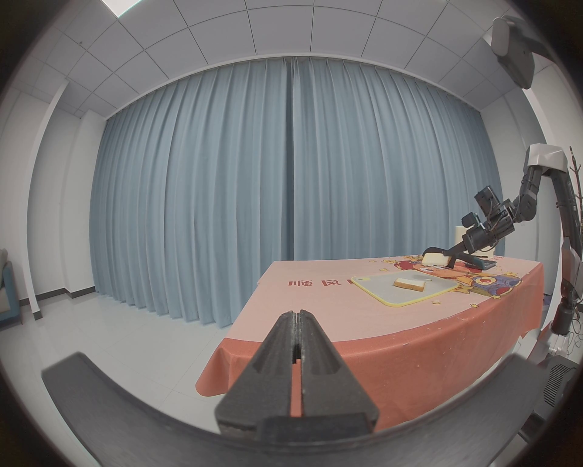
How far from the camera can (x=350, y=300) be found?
307mm

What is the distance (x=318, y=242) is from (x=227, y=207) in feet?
2.57

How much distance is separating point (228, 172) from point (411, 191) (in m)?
1.65

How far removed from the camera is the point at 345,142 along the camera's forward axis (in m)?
1.24

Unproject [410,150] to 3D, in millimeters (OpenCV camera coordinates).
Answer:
(1170, -789, 1233)

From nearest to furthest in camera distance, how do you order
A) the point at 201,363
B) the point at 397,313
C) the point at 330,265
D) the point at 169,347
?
the point at 397,313, the point at 330,265, the point at 201,363, the point at 169,347

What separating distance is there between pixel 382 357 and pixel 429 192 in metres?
1.72

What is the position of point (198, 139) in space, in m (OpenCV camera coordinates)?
(-0.854, -0.843, 1.215)

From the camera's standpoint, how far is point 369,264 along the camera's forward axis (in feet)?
1.99

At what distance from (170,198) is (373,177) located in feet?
5.94

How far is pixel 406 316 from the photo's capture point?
21.4 centimetres

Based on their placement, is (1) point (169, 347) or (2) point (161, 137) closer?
(1) point (169, 347)

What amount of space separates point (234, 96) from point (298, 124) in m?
0.76

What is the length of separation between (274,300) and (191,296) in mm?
1339

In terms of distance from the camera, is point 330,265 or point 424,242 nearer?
point 330,265

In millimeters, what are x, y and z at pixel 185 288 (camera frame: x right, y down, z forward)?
(-954, 520, 1220)

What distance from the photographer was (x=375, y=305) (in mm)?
274

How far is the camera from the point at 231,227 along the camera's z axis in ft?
4.05

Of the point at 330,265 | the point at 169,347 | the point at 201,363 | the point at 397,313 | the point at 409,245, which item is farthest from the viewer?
the point at 409,245

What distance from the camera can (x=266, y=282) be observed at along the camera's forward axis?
432mm

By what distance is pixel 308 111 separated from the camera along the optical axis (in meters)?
1.24

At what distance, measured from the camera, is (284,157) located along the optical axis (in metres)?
1.21
